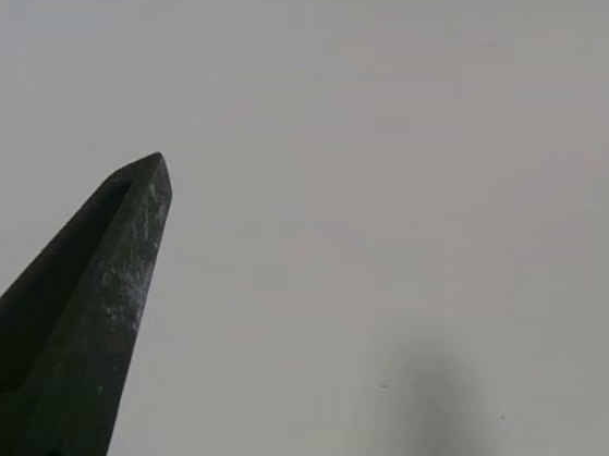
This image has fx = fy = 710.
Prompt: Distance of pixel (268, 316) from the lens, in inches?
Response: Approx. 8.4 in.

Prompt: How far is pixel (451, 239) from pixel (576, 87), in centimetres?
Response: Approx. 10.1 cm.

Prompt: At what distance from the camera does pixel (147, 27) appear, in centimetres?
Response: Approx. 33.1 cm.

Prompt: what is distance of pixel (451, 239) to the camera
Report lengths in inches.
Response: Approx. 8.9 in.

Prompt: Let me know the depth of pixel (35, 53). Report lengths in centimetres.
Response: Approx. 32.3 cm.

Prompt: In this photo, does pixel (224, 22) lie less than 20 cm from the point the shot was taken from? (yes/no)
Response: No.

